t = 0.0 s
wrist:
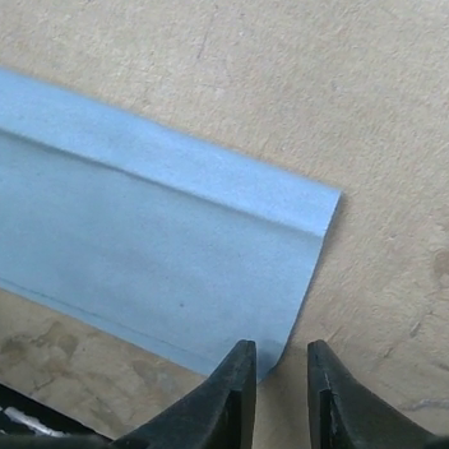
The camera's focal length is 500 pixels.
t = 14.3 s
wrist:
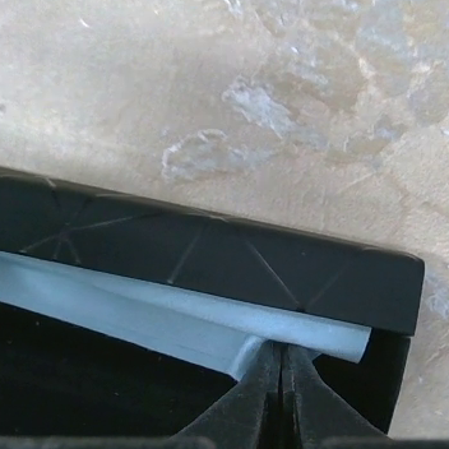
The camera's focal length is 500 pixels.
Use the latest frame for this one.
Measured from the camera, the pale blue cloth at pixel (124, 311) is 15.3 cm away.
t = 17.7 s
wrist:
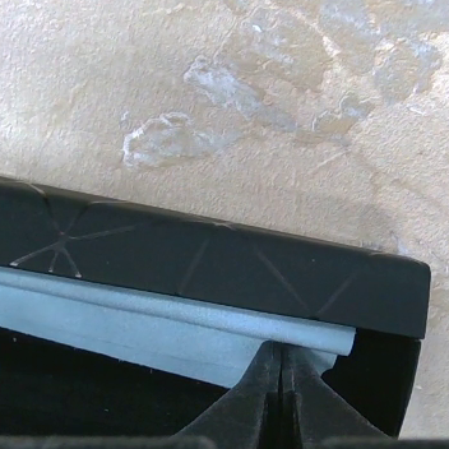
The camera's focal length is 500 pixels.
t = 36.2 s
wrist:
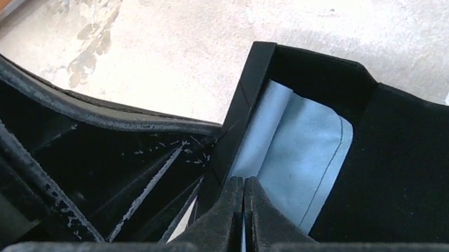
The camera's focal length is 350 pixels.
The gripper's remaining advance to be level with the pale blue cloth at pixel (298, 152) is 0.9 cm.
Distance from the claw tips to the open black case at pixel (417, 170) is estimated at 6.8 cm.
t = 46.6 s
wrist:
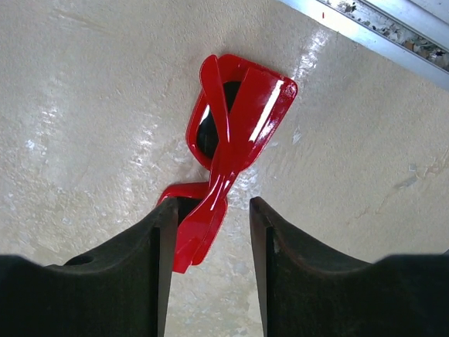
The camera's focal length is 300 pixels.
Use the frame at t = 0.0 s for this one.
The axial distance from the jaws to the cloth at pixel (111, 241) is 3.2 cm.
